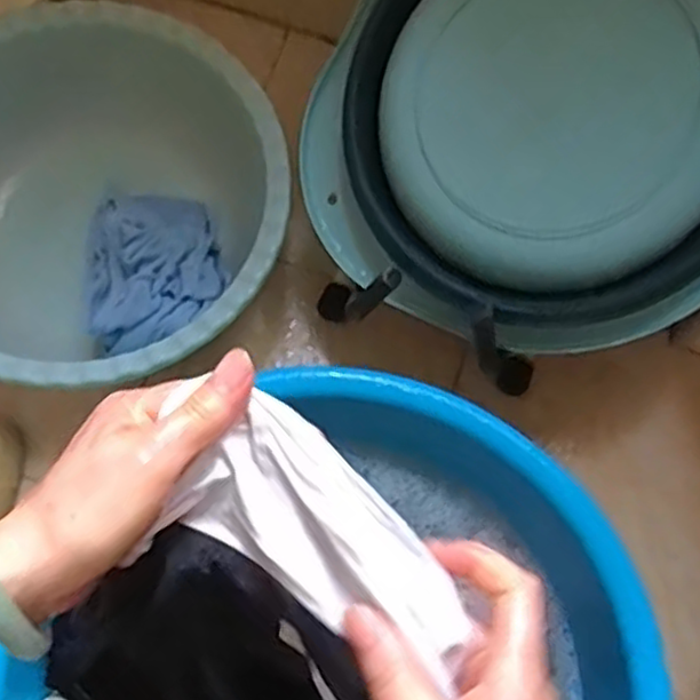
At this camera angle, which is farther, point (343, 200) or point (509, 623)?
point (343, 200)

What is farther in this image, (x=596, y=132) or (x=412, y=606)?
(x=596, y=132)

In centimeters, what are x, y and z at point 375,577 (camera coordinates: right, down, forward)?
(1.0, 9.2, 31.6)

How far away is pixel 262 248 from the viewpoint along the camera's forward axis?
0.711m

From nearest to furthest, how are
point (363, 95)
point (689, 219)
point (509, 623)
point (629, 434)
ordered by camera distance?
point (509, 623)
point (689, 219)
point (363, 95)
point (629, 434)

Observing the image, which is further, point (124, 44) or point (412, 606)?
point (124, 44)

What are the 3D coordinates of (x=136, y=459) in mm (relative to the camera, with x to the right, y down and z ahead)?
(-84, 43, 309)

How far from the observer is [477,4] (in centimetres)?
64.8

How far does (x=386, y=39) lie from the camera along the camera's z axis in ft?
2.211

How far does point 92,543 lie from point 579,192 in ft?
1.546

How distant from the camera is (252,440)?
1.117 feet

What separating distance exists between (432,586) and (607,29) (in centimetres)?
49.0

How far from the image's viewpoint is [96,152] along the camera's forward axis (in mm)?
832

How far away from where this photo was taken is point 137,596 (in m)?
0.333

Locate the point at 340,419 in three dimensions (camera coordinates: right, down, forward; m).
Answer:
(-0.009, 0.062, 0.698)

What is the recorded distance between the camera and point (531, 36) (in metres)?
0.642

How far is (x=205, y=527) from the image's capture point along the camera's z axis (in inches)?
13.49

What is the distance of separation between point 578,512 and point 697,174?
267mm

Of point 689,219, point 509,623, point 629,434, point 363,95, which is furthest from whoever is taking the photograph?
point 629,434

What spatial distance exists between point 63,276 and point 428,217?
40.4 cm

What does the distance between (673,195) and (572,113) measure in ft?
0.328

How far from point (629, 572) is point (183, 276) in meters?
0.471

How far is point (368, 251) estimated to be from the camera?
70.5cm
